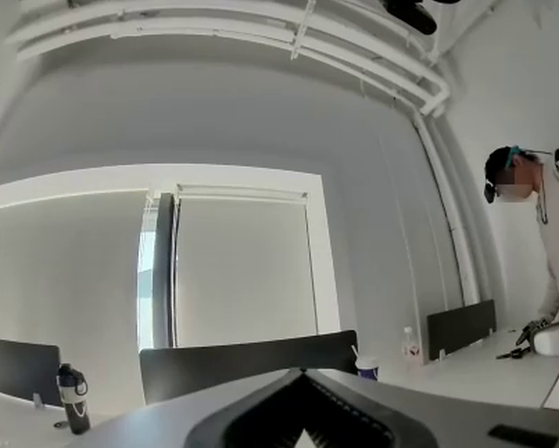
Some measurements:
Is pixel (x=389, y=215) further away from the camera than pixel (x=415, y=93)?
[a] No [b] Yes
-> [a] No
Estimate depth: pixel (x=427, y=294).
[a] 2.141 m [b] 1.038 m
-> [b] 1.038 m
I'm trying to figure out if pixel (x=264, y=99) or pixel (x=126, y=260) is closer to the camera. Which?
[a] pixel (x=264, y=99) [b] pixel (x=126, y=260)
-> [b] pixel (x=126, y=260)
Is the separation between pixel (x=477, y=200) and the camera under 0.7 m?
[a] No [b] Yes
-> [a] No
